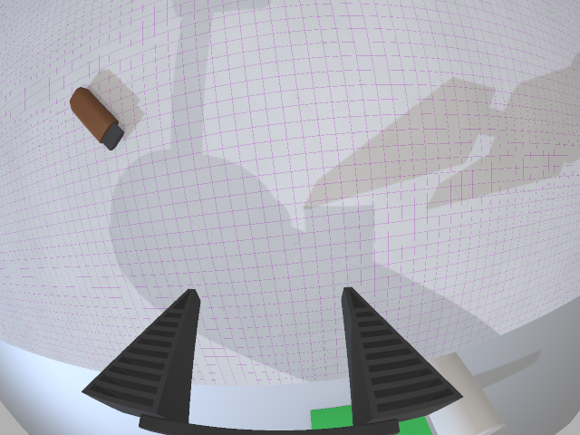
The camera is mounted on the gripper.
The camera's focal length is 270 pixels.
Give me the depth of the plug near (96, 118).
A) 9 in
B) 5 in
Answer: B) 5 in
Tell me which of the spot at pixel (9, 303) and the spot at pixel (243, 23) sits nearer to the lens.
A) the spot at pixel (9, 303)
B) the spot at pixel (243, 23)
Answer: B) the spot at pixel (243, 23)
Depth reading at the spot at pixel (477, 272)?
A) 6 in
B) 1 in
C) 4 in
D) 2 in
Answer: A) 6 in
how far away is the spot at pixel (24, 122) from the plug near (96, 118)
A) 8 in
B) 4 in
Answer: B) 4 in
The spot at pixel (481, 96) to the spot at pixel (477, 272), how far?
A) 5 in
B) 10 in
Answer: A) 5 in
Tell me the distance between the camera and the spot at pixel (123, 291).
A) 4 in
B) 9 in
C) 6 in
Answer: C) 6 in
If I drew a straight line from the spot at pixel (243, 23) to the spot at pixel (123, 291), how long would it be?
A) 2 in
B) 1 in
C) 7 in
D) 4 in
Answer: C) 7 in
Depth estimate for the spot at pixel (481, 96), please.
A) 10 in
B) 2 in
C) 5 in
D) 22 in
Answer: C) 5 in
